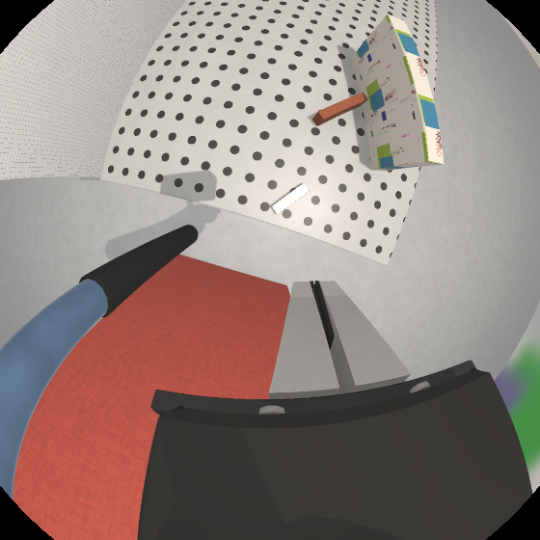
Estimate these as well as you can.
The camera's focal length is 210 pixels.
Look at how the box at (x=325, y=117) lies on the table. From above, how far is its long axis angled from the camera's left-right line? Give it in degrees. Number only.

34

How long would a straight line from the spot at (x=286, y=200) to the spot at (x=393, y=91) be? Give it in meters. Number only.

0.211

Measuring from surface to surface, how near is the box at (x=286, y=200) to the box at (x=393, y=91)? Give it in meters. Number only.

0.110

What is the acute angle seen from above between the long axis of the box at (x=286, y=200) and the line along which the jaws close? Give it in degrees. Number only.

36

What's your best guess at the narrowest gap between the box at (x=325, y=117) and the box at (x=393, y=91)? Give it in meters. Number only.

0.006

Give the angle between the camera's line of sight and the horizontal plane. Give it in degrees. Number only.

71

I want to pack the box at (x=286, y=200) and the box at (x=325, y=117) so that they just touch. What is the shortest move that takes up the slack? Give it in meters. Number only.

0.091

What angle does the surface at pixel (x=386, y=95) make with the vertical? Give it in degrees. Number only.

0

